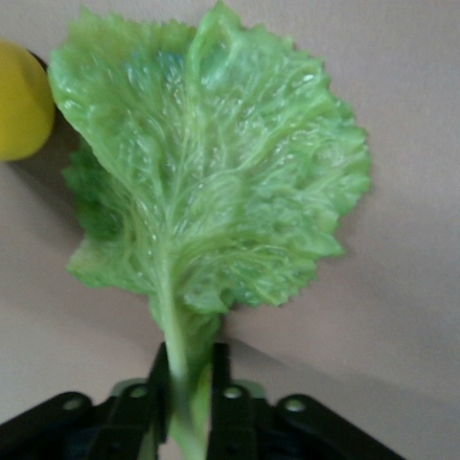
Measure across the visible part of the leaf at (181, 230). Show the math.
Actual span: about 10.3 cm
Edges: (83, 240), (343, 215)
Span in the image = sqrt((343 - 83)^2 + (240 - 215)^2) = 261 px
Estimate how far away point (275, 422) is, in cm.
11.0
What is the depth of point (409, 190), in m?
0.127
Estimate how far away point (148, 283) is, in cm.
13.5
